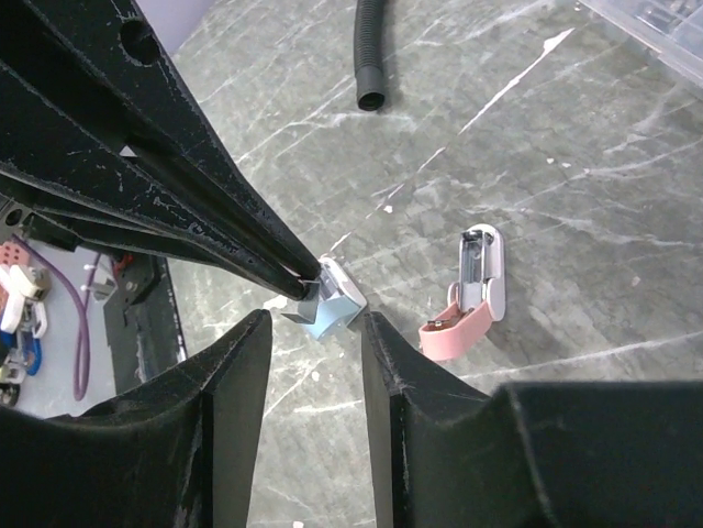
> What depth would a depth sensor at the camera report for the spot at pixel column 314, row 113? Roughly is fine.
469 mm
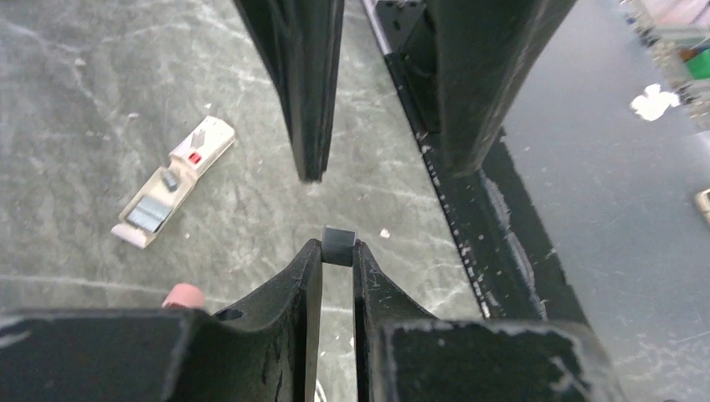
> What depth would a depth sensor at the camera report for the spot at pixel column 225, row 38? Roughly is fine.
394 mm
